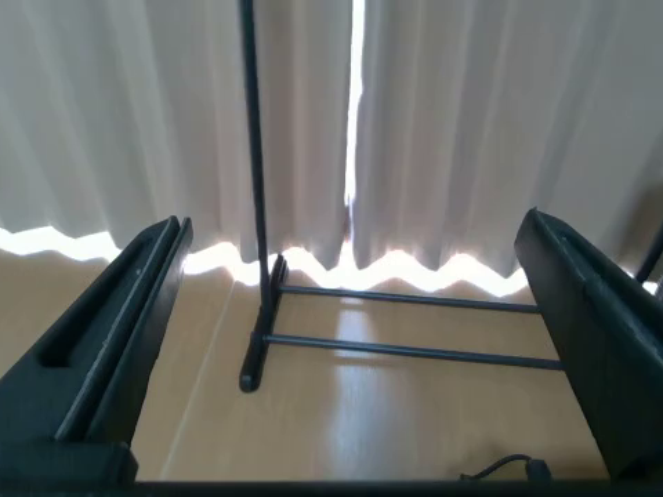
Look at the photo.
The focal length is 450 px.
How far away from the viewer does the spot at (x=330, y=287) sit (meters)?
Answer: 1.175 meters
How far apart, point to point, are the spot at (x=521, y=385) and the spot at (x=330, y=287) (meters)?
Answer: 0.494 meters
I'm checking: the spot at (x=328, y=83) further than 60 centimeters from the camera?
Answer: Yes
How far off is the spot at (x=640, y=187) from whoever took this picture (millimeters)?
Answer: 984 millimeters
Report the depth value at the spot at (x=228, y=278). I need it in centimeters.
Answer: 120.4 centimeters
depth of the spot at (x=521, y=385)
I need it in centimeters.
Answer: 96.3 centimeters
